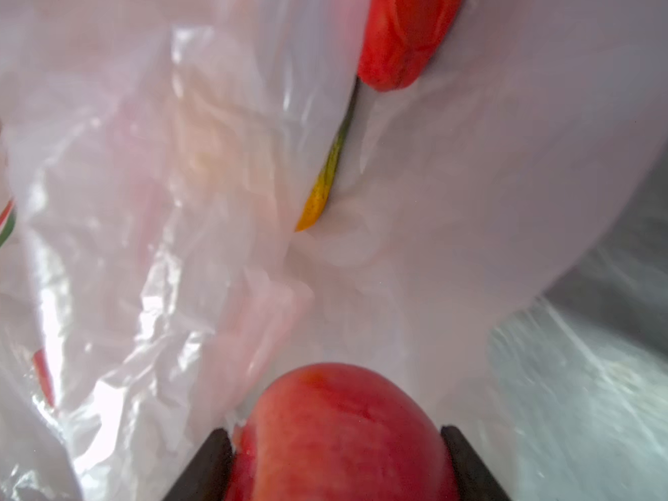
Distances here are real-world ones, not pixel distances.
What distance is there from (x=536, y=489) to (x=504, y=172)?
0.12m

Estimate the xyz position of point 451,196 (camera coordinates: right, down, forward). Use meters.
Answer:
(0.048, -0.021, 0.138)

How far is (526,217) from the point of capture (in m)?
0.12

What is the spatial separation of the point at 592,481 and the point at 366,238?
5.11 inches

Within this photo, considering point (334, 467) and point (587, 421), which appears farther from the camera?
point (587, 421)

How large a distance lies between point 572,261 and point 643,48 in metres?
0.06

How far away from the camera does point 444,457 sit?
0.08 meters

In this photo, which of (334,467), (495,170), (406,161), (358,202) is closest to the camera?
(334,467)

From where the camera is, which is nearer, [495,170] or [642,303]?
[642,303]

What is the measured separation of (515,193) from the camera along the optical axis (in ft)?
0.38

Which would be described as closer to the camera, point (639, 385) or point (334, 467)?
point (334, 467)

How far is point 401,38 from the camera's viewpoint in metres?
0.11

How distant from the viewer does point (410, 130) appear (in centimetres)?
14.7

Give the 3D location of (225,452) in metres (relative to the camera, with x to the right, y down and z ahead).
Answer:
(-0.026, 0.046, 0.084)

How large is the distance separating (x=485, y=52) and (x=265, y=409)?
0.12 meters

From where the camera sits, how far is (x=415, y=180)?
0.492 feet

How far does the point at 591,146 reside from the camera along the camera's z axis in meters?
0.10

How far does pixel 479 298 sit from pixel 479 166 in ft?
0.16

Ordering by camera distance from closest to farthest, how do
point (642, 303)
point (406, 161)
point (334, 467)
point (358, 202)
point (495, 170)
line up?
point (334, 467), point (642, 303), point (495, 170), point (406, 161), point (358, 202)

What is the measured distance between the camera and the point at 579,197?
101 mm

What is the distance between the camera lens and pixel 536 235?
11.3cm

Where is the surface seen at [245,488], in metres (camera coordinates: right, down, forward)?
(-0.018, 0.046, 0.070)
